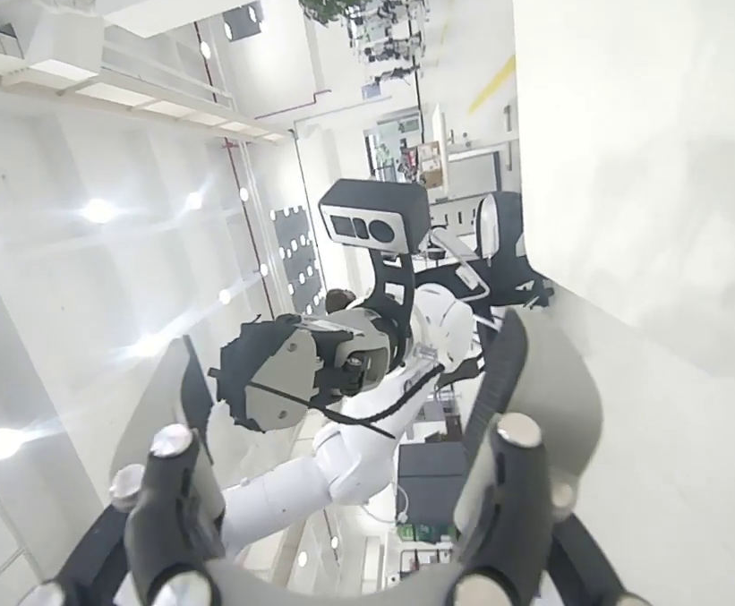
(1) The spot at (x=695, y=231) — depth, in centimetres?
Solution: 28.0 centimetres
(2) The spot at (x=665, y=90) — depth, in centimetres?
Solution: 29.5 centimetres
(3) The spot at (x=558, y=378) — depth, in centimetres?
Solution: 9.4 centimetres
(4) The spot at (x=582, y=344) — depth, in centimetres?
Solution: 235.8 centimetres
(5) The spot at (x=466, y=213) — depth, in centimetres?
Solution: 360.9 centimetres
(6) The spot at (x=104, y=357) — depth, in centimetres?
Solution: 478.0 centimetres
